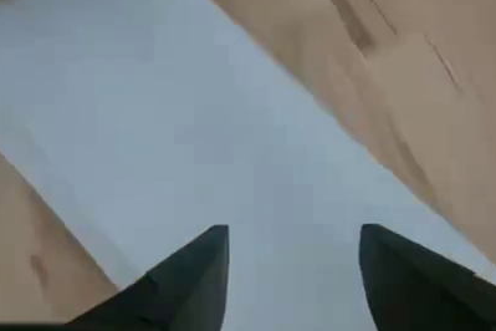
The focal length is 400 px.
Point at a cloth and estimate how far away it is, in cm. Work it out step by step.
Position in the image: (228, 182)
Edge pixels: (111, 282), (298, 83)
Size in pixels = √((298 - 111)² + (282 - 83)²) = 273 px
True size ≈ 12.3 cm
Depth = focal length · true size / size in pixels = 400 · 12.3 / 273 = 18.0 cm
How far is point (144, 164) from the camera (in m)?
0.186
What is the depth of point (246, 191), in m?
0.180
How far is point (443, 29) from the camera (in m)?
0.196
